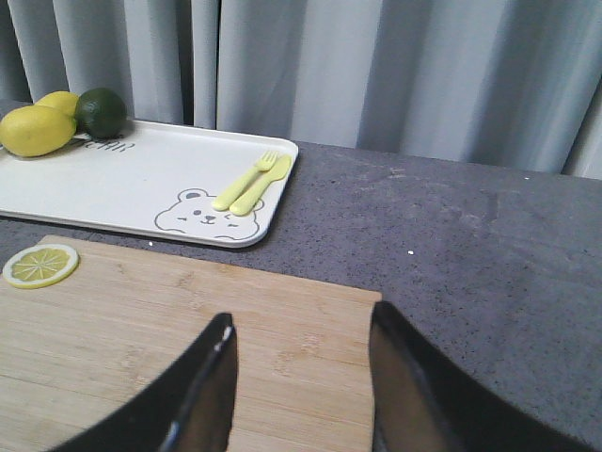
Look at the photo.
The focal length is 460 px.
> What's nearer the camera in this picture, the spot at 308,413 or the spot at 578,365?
the spot at 308,413
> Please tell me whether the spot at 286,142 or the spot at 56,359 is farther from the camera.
The spot at 286,142 is more distant.
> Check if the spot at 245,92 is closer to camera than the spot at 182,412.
no
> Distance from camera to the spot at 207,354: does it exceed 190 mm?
no
